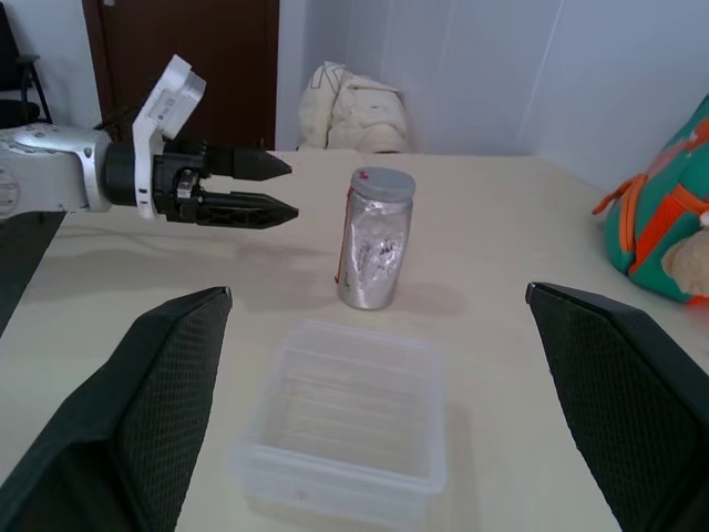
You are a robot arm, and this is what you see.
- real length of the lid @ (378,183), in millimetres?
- 50 millimetres
